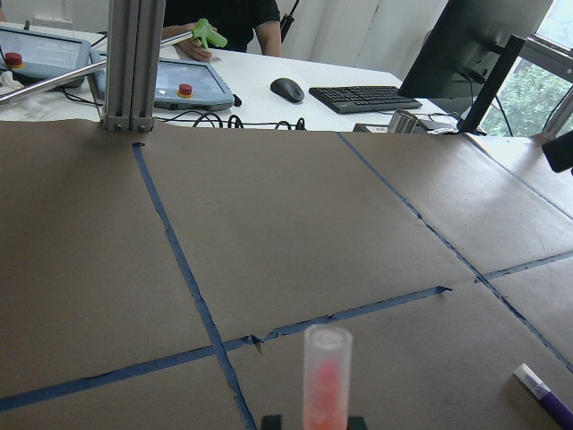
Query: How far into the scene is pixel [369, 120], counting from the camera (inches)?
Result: About 48.2 inches.
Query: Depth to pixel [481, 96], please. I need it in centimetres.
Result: About 113.0 centimetres.
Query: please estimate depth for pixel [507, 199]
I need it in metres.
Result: About 0.819 metres.
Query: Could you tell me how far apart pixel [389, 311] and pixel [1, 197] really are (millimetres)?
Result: About 444 millimetres.
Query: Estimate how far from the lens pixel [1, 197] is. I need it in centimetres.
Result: About 44.2 centimetres.
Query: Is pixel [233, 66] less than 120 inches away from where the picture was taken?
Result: Yes.
